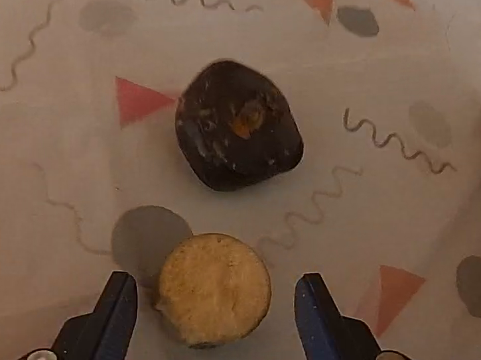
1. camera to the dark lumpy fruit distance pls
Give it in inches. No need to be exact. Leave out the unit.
6
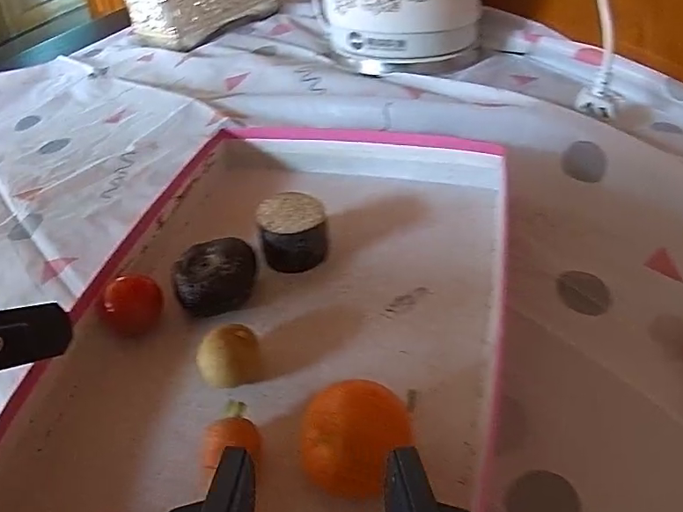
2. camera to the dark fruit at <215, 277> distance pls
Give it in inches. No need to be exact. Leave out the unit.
10
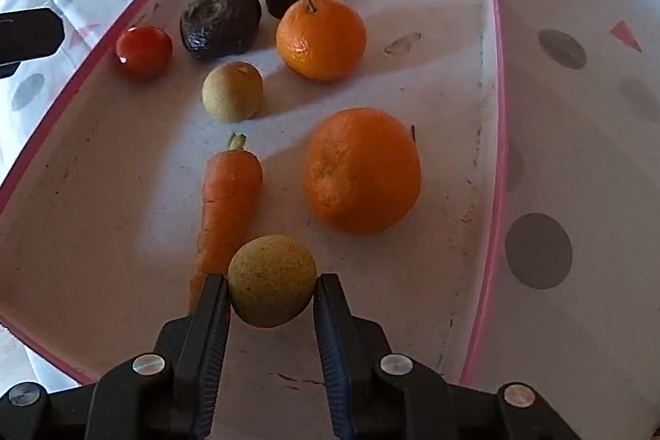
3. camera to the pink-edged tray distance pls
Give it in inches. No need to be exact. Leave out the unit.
6
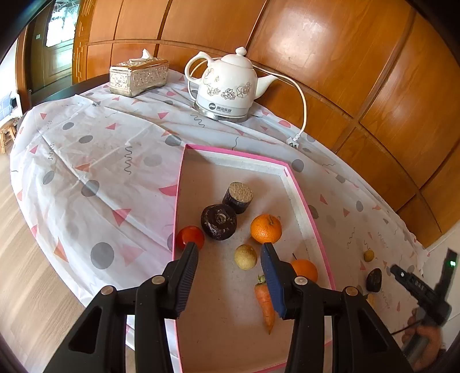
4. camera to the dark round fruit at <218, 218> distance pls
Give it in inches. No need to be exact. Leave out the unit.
8
